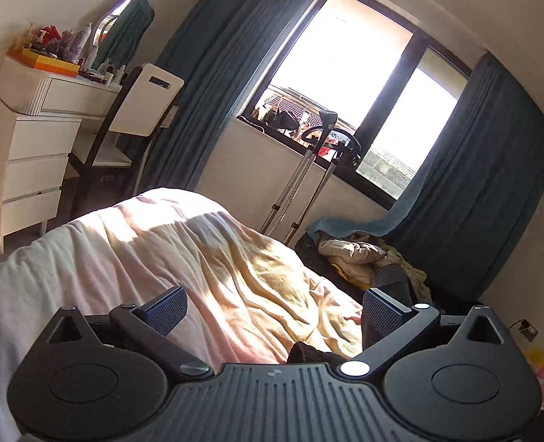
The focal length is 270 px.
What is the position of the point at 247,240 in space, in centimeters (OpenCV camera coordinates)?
(-5.4, 4.2, 59.3)

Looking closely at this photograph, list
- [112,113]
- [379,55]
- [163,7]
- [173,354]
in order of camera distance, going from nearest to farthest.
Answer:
[173,354], [112,113], [163,7], [379,55]

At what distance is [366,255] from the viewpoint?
4.209 ft

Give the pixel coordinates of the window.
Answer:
[343,68]

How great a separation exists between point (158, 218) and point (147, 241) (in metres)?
0.080

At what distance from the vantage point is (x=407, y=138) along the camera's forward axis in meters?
1.739

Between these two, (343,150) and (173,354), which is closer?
(173,354)

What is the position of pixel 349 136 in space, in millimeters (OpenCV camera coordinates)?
(391, -423, 1295)

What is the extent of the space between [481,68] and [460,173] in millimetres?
843

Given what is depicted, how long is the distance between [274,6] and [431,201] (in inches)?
66.73

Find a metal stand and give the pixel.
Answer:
(319,193)

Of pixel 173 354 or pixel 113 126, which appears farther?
pixel 113 126

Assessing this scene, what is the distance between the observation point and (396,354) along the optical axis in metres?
0.066

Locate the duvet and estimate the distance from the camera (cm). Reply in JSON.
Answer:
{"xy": [168, 243], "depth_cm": 40.0}

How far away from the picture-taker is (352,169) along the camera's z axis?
1.819 meters

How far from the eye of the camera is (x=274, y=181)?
178.3 cm

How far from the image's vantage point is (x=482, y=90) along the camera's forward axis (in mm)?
1340

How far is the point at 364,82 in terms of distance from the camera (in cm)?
171.6

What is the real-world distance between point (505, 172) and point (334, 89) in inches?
57.55

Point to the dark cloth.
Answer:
(309, 352)

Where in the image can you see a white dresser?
(33, 155)

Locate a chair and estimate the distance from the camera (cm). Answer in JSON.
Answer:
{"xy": [139, 104], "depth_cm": 103.5}

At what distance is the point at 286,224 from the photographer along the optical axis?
173.1 centimetres
